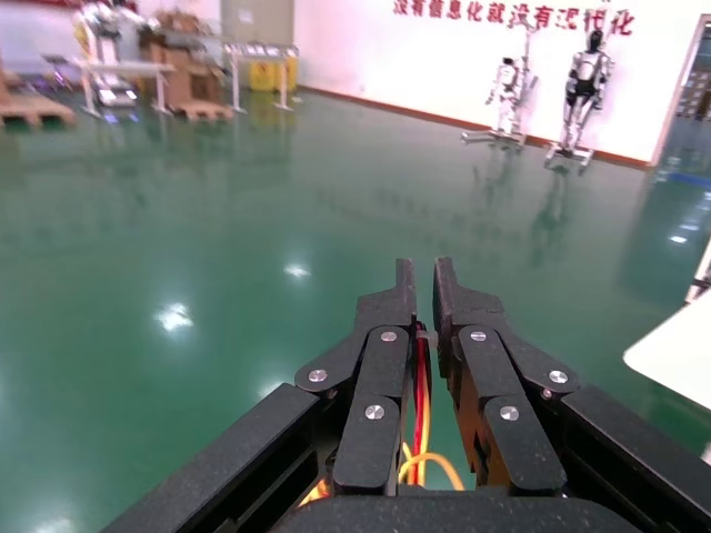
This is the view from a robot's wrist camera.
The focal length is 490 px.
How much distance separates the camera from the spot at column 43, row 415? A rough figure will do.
192 centimetres
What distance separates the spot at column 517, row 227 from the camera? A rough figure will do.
420 centimetres
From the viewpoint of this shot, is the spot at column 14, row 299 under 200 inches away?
yes
